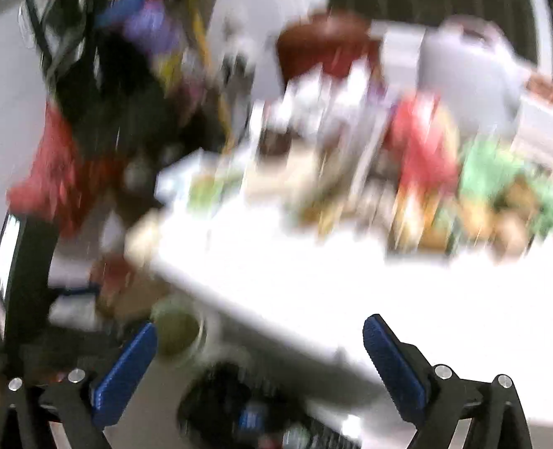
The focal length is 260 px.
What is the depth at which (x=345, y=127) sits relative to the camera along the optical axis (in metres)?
0.25

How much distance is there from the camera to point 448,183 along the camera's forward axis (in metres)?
0.20

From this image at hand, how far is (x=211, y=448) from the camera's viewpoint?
1.275 feet

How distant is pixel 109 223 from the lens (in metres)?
1.05

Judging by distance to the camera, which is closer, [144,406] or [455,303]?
[455,303]

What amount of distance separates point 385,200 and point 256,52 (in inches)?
25.02

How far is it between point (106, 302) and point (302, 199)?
38.04 inches

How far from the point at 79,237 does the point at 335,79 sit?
1194 mm

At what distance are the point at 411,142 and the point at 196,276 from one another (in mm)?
236

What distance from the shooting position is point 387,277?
19.5cm

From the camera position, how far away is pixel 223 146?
0.84m

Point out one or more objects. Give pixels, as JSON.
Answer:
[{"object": "bin", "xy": [258, 422]}]

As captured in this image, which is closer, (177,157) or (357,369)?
(357,369)

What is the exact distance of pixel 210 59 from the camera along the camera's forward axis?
651 millimetres

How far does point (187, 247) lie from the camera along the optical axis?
26.2 centimetres

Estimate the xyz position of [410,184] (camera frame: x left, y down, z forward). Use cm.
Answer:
(-12.4, -3.9, 21.2)

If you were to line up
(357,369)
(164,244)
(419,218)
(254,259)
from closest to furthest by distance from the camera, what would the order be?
(357,369)
(419,218)
(254,259)
(164,244)

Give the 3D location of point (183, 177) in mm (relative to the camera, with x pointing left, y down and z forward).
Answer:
(141, -73, 367)
